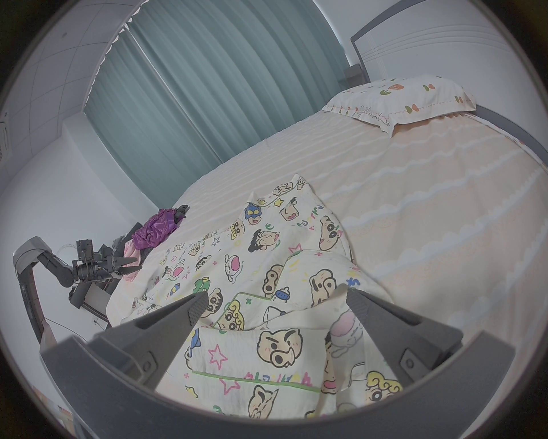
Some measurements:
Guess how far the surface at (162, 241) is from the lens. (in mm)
Around 617 millimetres
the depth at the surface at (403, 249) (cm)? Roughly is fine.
Around 13 centimetres
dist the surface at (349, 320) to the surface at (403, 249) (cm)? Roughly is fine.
Around 9 centimetres
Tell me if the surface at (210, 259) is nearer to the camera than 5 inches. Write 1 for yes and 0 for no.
0
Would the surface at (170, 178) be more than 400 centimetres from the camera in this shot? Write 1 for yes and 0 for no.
0
